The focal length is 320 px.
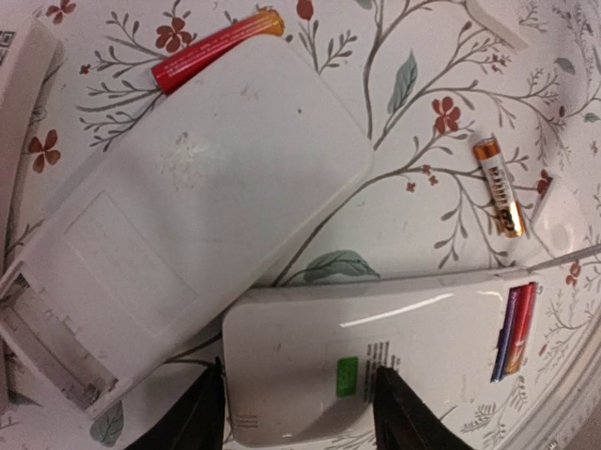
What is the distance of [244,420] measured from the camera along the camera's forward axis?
86 millimetres

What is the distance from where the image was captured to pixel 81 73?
8.3 centimetres

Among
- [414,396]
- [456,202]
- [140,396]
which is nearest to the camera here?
[414,396]

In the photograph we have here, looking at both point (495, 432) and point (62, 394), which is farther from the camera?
point (495, 432)

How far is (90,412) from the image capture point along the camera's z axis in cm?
7.7

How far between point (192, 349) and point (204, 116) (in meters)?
0.074

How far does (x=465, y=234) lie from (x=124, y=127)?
0.427ft

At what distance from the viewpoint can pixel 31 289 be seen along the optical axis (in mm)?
81

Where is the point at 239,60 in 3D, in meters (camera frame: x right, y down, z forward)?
(-0.015, -0.043, 0.077)

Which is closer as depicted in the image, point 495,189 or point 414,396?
point 414,396

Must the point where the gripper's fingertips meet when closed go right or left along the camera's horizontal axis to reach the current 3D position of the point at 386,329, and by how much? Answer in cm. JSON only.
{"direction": "right", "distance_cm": 2.7}

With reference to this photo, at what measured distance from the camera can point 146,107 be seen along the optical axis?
0.089m

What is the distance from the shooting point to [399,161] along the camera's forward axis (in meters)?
0.108

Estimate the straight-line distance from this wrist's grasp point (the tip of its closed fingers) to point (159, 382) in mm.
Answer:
50

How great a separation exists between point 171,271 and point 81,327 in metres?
0.034

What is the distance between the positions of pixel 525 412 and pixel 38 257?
256 millimetres

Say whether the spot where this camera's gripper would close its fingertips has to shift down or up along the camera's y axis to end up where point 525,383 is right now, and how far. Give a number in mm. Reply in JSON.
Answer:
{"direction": "down", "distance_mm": 44}

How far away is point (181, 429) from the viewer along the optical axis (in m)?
0.059

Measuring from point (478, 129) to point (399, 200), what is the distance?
0.164 ft

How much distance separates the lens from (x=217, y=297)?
0.081 meters

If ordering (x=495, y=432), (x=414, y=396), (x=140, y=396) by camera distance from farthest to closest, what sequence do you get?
1. (x=495, y=432)
2. (x=140, y=396)
3. (x=414, y=396)

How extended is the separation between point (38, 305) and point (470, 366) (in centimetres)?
16.0

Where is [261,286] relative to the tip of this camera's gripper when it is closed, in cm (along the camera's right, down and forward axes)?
(-1.2, -3.1, 0.7)

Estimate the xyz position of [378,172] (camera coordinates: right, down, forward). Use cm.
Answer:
(2.8, -1.7, 10.7)

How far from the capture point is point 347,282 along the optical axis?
4.23 inches

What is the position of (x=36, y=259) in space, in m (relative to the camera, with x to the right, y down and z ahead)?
(-0.074, 0.011, 0.069)
